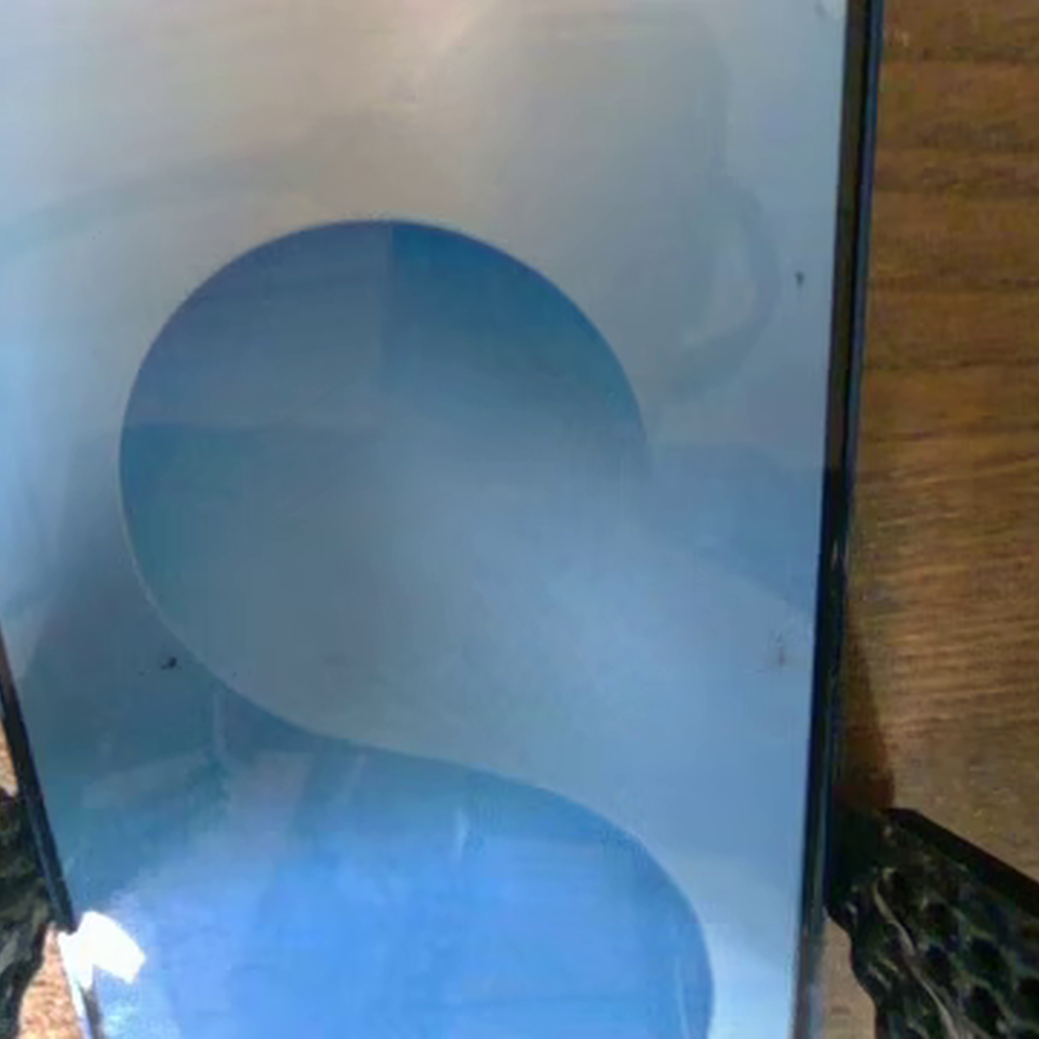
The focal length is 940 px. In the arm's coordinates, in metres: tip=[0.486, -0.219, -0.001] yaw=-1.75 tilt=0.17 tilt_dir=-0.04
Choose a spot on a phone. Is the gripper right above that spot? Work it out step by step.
Phone: pixel (376, 272)
Spot straight below the gripper: (453, 852)
Error right in the picture ~ -0.006 m
Error up in the picture ~ 0.057 m
Picture right, in the arm's axes = (cos(yaw), sin(yaw)) = (cos(-1.75), sin(-1.75)) = (-0.178, -0.984)
Picture up, in the arm's axes = (-sin(yaw), cos(yaw)) = (0.984, -0.178)
Move = error right * picture right + error up * picture up = -0.006 * (-0.178, -0.984) + 0.057 * (0.984, -0.178) = (0.057, -0.004) m
New position = tip + move = (0.486, -0.219) + (0.057, -0.004) = (0.543, -0.223) m
Length of the move = sqrt(0.057**2 + (-0.004)**2) = 0.057 m
Lined up (within 0.02 m)? 0.057 >= 0.02, so no
